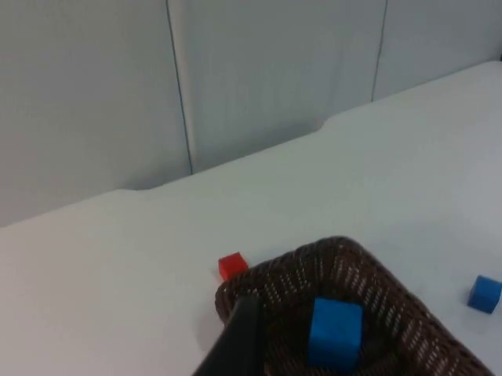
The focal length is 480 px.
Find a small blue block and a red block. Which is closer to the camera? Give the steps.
Small blue block: pixel (337, 320), depth ~ 49.2 cm
Red block: pixel (232, 264), depth ~ 60.8 cm
Compare the depths: 49.2 < 60.8
Closer to the camera: small blue block
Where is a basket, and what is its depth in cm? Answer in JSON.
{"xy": [405, 340], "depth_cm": 51.8}
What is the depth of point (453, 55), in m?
1.037
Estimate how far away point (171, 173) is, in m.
0.821
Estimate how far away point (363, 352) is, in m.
0.527
